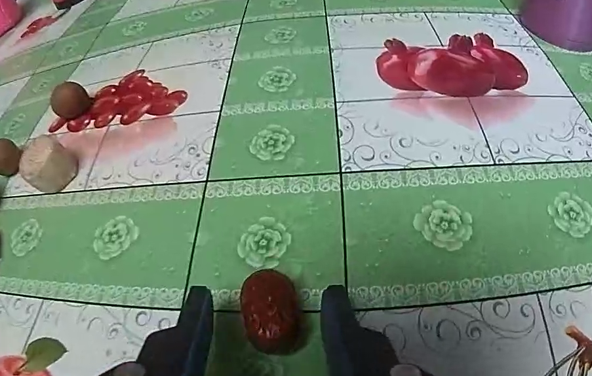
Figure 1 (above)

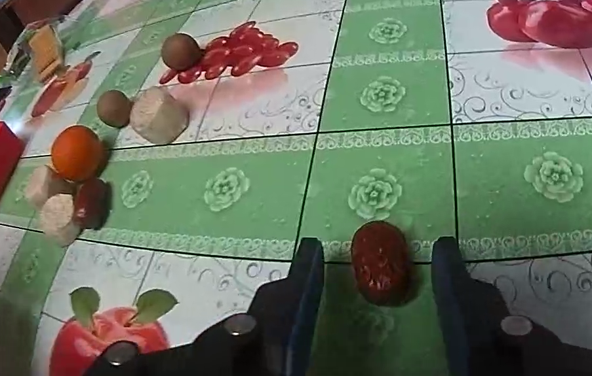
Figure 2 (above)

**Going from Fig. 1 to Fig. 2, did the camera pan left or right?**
left

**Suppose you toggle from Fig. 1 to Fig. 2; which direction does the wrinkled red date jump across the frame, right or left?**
right

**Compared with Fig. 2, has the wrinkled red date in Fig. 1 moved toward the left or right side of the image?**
left

